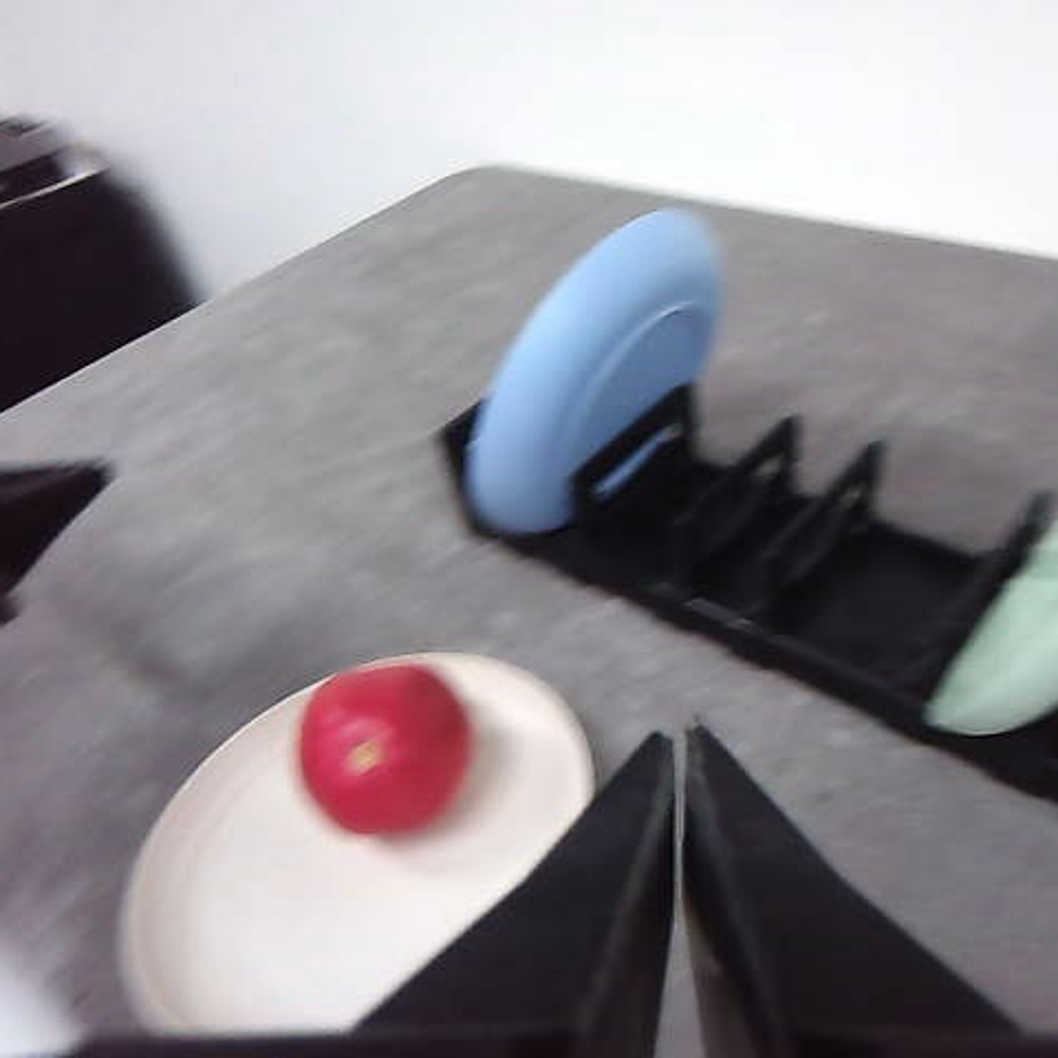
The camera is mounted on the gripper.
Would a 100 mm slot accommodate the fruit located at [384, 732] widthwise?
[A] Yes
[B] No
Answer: A
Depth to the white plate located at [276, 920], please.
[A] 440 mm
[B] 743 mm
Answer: A
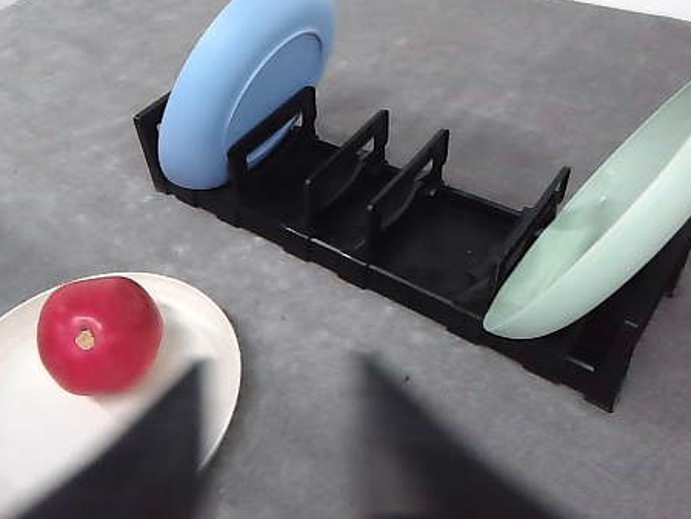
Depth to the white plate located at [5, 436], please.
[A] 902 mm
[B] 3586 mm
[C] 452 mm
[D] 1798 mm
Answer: C
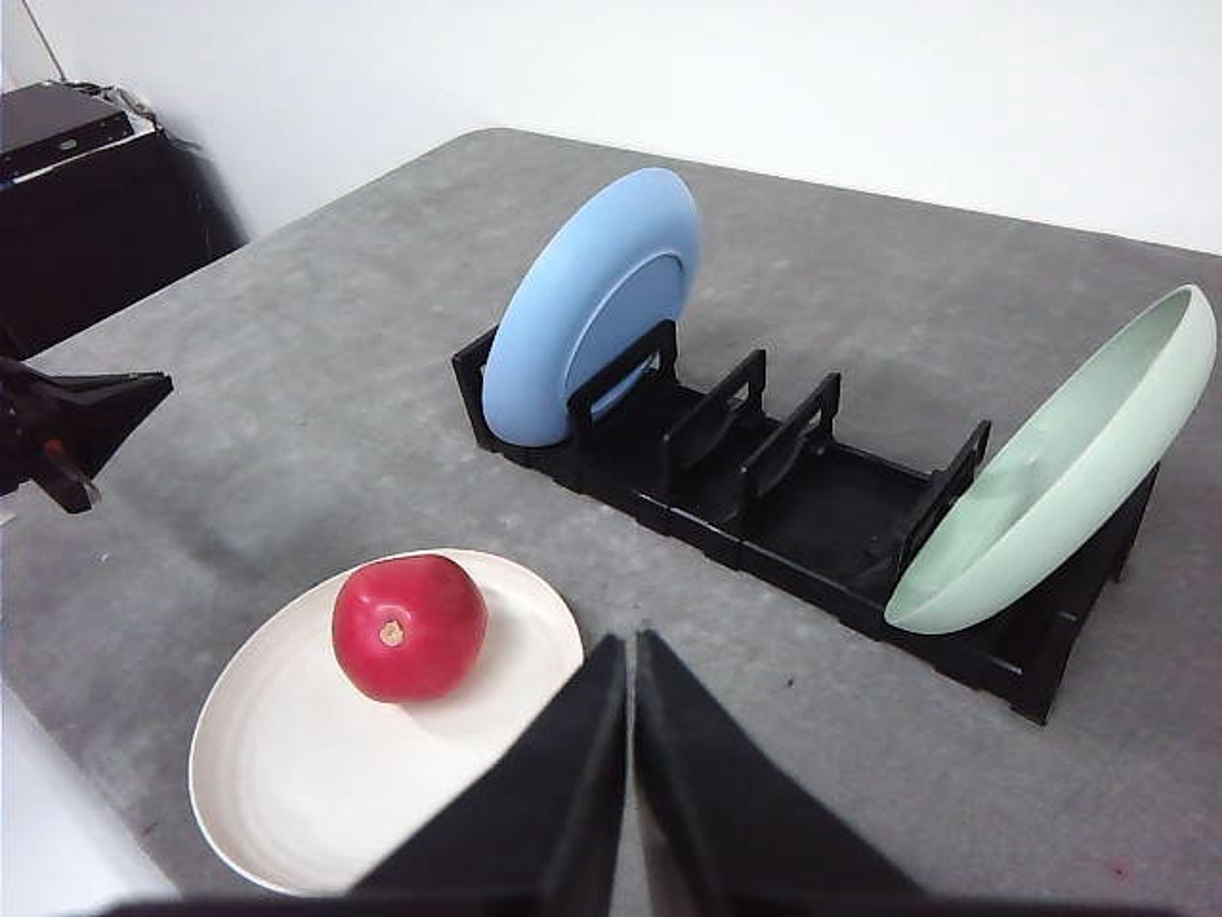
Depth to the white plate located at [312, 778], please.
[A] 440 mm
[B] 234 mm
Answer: A
